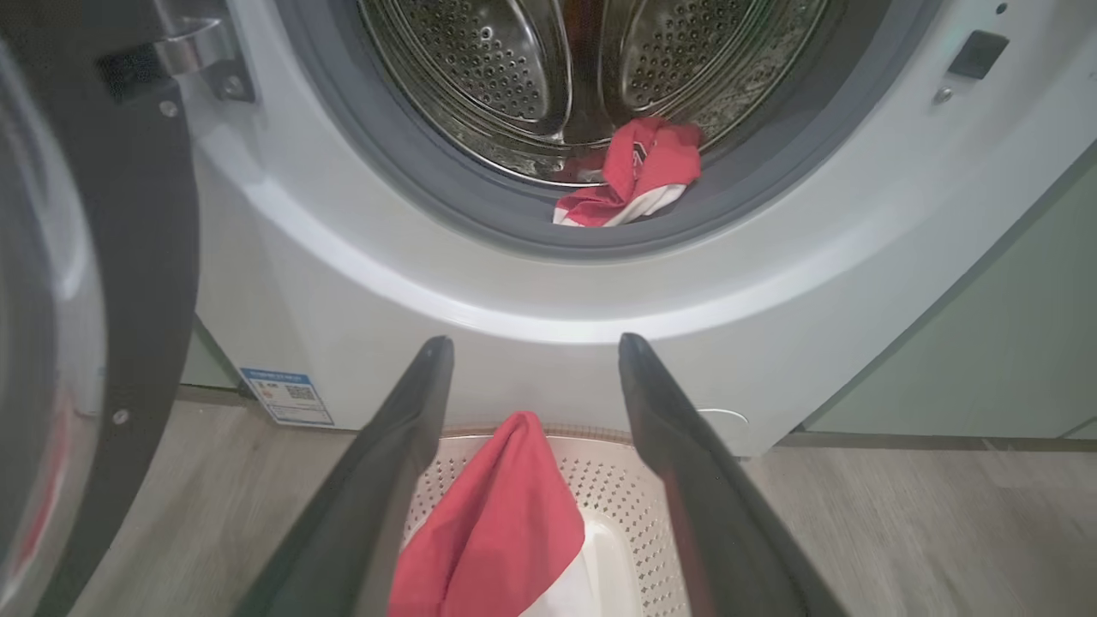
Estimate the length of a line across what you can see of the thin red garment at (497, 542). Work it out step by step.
Actual size ≈ 12.5 cm
Opposite edges: (440, 499), (552, 583)
Size in the image = sqrt((552 - 440)^2 + (583 - 499)^2) = 140 px
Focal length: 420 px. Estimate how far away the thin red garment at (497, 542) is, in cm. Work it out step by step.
Distance = focal length * actual size / size in the image = 420 * 12.5 / 140 = 37.5 cm
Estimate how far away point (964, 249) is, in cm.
29.9
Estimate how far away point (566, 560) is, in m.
0.349
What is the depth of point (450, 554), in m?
0.396
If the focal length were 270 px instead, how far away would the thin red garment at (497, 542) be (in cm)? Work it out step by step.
Distance = focal length * actual size / size in the image = 270 * 12.5 / 140 = 24.1 cm
